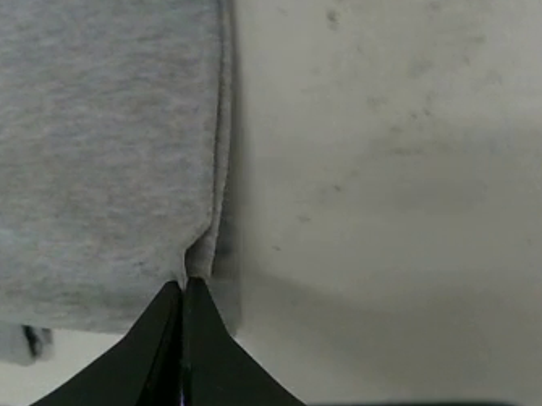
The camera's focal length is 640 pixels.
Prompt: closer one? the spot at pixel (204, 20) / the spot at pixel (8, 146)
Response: The closer one is the spot at pixel (204, 20).

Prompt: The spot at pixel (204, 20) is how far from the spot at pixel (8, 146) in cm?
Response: approx 8.3 centimeters

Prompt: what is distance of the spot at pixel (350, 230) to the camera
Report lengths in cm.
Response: 15.7 centimeters or so.

